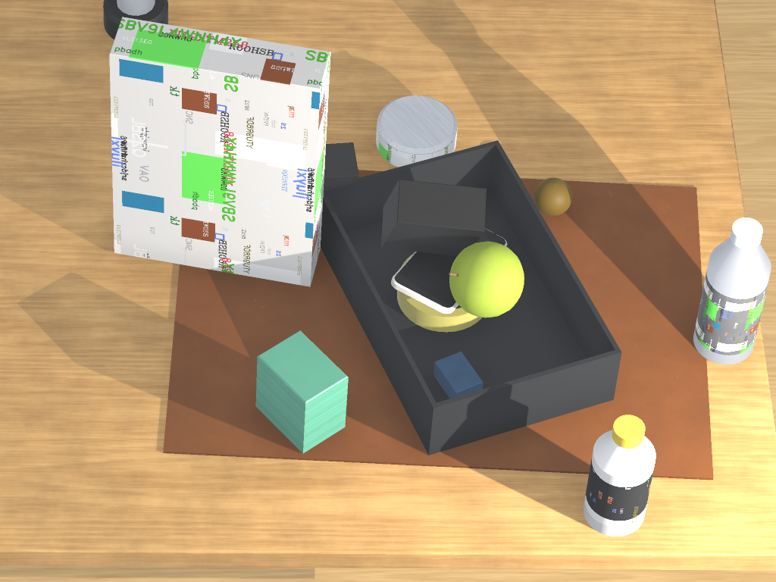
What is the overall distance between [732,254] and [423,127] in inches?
16.09

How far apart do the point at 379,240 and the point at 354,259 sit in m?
0.115

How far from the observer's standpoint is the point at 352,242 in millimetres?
3154

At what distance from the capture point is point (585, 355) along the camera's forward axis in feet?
10.071

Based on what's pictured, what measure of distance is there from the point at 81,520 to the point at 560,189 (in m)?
0.625

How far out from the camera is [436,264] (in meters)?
3.080

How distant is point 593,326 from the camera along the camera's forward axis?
302.5 cm

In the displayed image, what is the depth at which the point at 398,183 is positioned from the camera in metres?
3.010

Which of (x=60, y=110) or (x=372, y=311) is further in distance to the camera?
(x=60, y=110)

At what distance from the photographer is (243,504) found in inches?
115.69

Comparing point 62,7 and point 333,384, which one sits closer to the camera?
point 333,384

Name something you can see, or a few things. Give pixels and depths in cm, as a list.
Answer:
- box (218, 150): 298.5 cm

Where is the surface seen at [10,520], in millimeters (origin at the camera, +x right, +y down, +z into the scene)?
(-359, 218, 2912)

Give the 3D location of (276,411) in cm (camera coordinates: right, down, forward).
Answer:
(-10.9, 11.7, 297.8)

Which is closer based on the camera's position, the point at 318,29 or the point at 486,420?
the point at 486,420

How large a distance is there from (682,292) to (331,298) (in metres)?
0.360

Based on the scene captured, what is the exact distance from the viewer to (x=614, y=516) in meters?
2.912

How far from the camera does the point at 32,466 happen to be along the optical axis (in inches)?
116.33
